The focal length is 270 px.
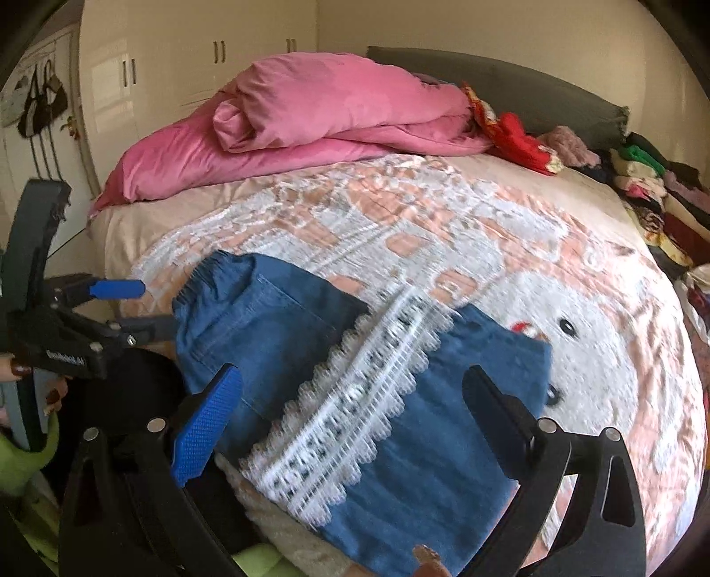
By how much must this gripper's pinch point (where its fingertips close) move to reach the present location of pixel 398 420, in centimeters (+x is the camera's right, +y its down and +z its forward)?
(3.2, 5.5, 4.8)

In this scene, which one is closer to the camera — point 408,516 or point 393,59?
point 408,516

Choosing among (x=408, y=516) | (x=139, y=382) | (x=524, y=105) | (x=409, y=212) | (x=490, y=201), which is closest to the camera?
(x=408, y=516)

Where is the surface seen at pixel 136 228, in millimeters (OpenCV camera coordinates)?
(-434, -128, 410)

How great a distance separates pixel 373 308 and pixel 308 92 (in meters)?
0.472

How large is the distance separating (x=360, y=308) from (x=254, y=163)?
49.7 cm

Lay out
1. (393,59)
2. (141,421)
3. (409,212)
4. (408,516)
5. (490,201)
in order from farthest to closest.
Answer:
(393,59) > (490,201) > (409,212) > (141,421) > (408,516)

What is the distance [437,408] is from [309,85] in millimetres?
582

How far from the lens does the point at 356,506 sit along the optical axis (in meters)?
0.141

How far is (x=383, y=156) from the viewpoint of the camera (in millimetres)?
714

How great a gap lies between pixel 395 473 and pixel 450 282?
21.9 centimetres

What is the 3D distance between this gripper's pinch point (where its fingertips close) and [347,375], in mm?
69

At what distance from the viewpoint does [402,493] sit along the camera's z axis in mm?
145

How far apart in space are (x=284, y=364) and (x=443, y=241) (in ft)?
0.882

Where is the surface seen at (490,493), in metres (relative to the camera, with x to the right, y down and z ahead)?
(0.099, 0.144, 0.136)

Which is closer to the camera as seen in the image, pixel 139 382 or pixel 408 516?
pixel 408 516

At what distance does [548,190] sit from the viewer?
2.151ft

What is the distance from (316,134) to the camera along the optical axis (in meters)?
0.498

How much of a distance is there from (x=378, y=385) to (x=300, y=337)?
0.274 ft

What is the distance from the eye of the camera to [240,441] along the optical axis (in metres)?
0.176

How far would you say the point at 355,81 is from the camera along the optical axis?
45.9 centimetres

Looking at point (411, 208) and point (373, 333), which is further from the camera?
point (411, 208)

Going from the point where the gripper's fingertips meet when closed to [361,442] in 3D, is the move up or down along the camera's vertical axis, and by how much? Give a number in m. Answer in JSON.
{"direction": "down", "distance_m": 0.068}

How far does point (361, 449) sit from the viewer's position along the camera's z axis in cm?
16.6

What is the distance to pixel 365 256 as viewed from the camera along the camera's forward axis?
336 mm

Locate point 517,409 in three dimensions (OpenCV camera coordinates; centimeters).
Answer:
(5.5, 3.9, 7.3)

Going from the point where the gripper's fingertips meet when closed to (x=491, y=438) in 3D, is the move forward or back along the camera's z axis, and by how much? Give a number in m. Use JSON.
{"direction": "back", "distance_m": 0.053}
